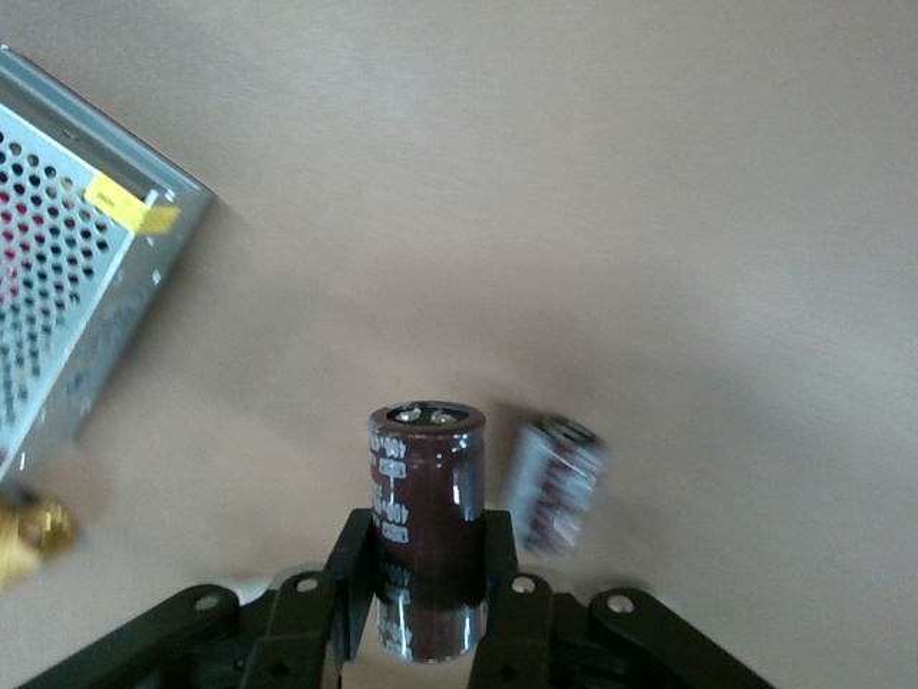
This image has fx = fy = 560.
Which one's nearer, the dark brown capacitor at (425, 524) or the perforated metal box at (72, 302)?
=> The dark brown capacitor is closest.
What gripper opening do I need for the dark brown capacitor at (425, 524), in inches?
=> My estimate is 1.1 in.
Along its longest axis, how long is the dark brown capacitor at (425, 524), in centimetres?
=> About 6.6 cm.
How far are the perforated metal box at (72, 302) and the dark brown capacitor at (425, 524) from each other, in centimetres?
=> It's about 14.6 cm.
